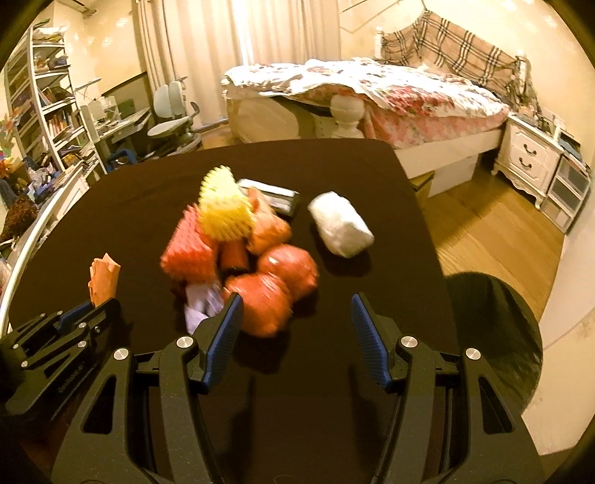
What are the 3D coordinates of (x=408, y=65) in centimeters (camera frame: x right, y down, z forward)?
(118.3, -187.7, 169.2)

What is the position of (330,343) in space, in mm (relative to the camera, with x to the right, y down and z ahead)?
(22, 70, 145)

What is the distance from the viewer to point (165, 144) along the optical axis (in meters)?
2.065

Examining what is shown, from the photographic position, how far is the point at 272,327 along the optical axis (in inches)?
5.12

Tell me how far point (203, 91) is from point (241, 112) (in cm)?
104.1

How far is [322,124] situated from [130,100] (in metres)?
2.414

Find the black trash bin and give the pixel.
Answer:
(495, 328)

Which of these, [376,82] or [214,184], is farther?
[376,82]

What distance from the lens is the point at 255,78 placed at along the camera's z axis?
3.125 ft

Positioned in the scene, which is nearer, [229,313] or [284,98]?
[229,313]

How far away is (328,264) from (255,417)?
0.133 m

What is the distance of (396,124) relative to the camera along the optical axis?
63.2 cm

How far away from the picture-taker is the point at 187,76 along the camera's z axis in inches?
70.68

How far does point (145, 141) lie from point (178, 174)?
2.446 metres

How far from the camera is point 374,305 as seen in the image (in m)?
0.159

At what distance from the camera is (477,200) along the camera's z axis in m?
1.094

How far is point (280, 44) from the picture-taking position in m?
1.970

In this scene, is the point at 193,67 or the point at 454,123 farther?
the point at 193,67
